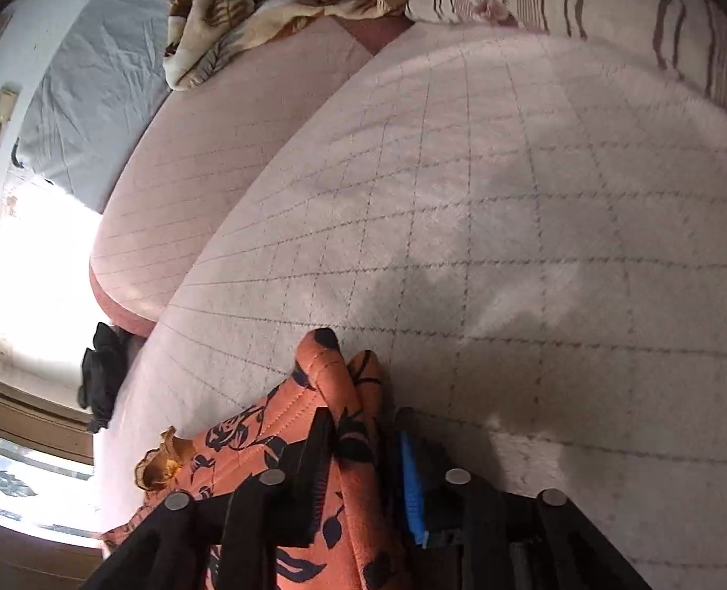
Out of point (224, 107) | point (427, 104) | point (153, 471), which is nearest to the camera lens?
point (427, 104)

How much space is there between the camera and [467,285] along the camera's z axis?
13.2 cm

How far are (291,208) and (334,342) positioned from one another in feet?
0.596

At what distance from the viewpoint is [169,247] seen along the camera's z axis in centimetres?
47.0

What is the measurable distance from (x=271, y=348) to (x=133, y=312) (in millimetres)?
502

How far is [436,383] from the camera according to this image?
12.3 centimetres

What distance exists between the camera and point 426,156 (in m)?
0.184

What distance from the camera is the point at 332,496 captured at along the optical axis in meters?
0.098

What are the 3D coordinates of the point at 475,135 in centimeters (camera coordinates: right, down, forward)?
(6.5, -9.6, 16.5)

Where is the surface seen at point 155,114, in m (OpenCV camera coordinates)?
(-0.375, -0.347, 0.429)

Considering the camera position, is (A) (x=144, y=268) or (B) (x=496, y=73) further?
(A) (x=144, y=268)

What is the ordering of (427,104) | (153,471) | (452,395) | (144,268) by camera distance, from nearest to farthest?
(452,395) → (427,104) → (153,471) → (144,268)

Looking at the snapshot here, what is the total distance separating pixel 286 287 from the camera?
0.227 metres

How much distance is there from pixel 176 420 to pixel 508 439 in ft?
1.078

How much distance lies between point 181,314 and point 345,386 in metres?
0.369

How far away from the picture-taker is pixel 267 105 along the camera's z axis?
387 mm

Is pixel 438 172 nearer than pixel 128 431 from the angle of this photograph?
Yes

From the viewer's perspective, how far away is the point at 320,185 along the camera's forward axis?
0.843ft

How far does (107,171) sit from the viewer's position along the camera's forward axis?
1.492 ft

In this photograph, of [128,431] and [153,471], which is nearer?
[153,471]

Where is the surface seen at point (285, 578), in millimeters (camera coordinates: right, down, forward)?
(-34, 122, 96)

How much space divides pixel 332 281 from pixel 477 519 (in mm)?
155

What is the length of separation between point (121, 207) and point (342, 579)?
60.8 centimetres
